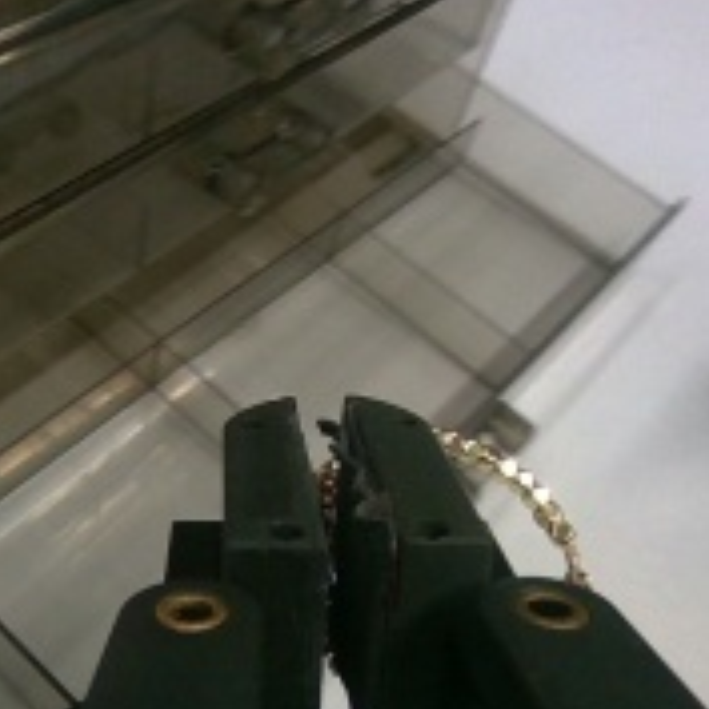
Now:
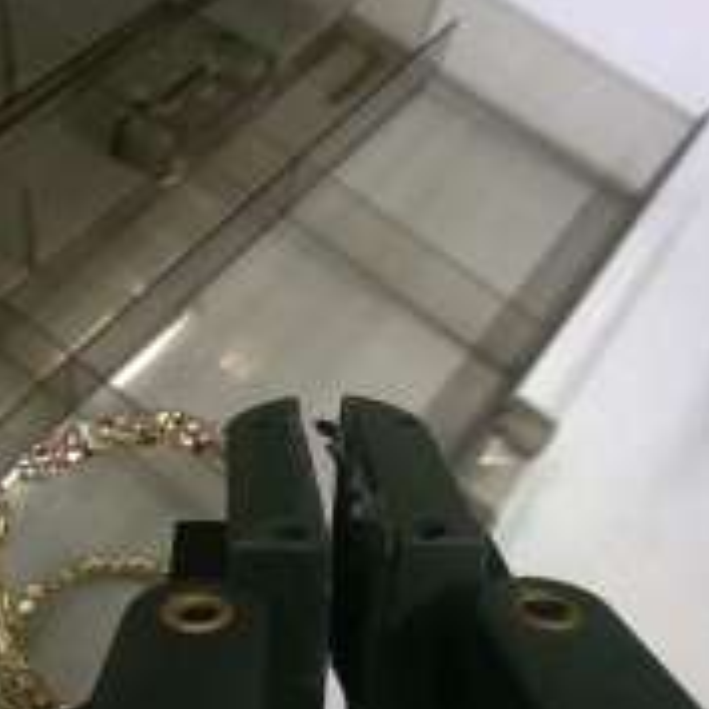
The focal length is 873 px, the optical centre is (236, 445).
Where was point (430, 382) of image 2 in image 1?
[439, 396]
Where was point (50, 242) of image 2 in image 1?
[156, 250]
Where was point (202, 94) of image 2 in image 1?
[276, 152]
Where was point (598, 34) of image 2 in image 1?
[601, 136]
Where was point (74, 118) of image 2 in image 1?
[185, 159]
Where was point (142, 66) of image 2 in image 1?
[235, 127]
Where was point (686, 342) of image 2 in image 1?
[656, 383]
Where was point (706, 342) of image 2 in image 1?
[673, 384]
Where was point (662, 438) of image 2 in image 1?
[630, 455]
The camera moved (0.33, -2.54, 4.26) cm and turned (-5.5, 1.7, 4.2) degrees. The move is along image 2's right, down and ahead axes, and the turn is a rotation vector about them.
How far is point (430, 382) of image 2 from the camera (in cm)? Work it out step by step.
Same point in image 1: (439, 396)
Lens distortion: small
Corrected for the turn = (439, 396) rotated by (5.5, -1.7, -4.2) degrees = (407, 298)
Parallax in y = 298 - 382 = -84 px
Pixels from centre = 298 - 445 = -147 px
Depth = (focal length * move down - pixels from centre * move ahead) / parallax = (873 * (-2.54) - (-147) * 4.26) / (-84) = (-2217.42 - (-626.22)) / (-84) = -1591.2 / (-84) = 18.9 cm
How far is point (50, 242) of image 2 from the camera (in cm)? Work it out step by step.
Same point in image 1: (156, 250)
Lens distortion: small
Corrected for the turn = (156, 250) rotated by (5.5, -1.7, -4.2) degrees = (110, 167)
Parallax in y = 167 - 242 = -75 px
Pixels from centre = 167 - 445 = -278 px
Depth = (focal length * move down - pixels from centre * move ahead) / parallax = (873 * (-2.54) - (-278) * 4.26) / (-75) = (-2217.42 - (-1184.28)) / (-75) = -1033.14 / (-75) = 13.8 cm
